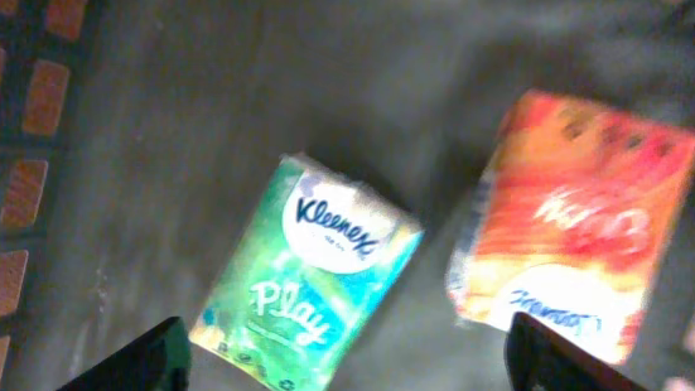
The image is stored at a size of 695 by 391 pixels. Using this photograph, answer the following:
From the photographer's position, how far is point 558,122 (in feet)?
0.393

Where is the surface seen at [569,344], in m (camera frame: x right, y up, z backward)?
(0.043, -0.029, -0.078)

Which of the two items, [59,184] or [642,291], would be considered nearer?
[642,291]

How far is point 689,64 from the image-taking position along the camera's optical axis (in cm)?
13.1

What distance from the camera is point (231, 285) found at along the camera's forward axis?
0.452 feet

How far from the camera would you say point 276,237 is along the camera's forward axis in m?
0.132

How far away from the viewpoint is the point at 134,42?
164 millimetres

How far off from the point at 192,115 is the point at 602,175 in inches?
5.77

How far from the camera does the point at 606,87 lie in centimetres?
13.9

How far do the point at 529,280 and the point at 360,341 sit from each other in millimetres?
73

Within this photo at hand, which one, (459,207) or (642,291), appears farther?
(459,207)

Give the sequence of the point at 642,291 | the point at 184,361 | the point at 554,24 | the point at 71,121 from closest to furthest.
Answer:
the point at 184,361, the point at 642,291, the point at 554,24, the point at 71,121

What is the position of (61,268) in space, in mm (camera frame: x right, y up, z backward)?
(-126, -32, -179)

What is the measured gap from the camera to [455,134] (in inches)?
5.88

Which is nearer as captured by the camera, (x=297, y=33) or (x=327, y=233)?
(x=327, y=233)

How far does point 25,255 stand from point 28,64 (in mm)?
76

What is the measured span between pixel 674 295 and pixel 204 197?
0.572 feet

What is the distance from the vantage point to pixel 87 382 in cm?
6.7

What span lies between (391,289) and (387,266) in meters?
0.033

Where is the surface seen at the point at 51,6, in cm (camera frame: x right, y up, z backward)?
(-10.3, 6.6, -14.1)

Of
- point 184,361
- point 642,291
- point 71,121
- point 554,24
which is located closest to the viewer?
point 184,361

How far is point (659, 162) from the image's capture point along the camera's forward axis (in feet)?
0.378

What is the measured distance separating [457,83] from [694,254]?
0.096 metres
